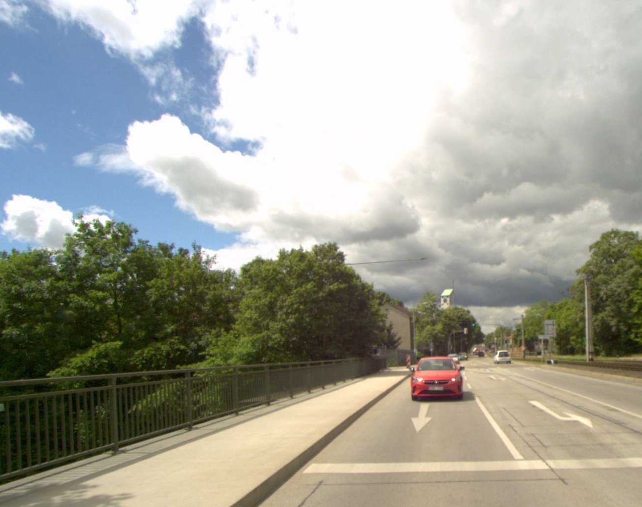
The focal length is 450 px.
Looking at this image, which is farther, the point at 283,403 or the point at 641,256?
the point at 641,256

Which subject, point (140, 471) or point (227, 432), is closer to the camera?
point (140, 471)

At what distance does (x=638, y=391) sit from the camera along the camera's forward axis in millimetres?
14093

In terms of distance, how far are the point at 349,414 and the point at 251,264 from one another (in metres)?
29.8

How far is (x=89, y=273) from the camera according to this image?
1411 inches

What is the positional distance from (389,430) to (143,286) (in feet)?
110

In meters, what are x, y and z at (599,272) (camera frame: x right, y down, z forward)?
(38.93, 1.72, 57.41)

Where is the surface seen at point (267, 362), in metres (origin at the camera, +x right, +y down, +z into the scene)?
(-2.99, 6.46, 27.66)

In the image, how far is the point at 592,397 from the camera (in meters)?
13.1

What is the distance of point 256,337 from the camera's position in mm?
27766

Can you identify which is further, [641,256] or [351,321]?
[641,256]

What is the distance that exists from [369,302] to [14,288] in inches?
863

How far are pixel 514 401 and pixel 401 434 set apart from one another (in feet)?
21.8

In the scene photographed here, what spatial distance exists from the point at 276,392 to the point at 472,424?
251 inches

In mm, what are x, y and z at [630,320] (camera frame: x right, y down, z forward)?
(38383, 7309, 48942)

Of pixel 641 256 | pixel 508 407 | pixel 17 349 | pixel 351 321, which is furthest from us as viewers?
pixel 641 256

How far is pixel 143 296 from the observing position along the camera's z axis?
1467 inches

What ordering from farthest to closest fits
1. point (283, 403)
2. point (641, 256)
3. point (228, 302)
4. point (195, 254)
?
1. point (641, 256)
2. point (195, 254)
3. point (228, 302)
4. point (283, 403)

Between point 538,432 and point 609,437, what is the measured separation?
138 centimetres

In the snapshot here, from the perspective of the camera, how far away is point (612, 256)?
183ft

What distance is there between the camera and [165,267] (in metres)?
38.6

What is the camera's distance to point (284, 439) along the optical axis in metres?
8.21

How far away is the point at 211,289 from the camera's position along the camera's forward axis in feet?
127
